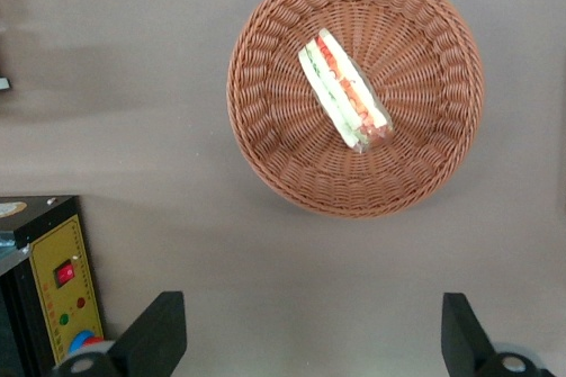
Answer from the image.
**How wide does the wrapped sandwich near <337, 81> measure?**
Roughly 2.2 in.

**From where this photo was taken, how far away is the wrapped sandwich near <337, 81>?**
18.2 in, roughly.

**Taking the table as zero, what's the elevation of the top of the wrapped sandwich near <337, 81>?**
Its top is 5.1 in up.

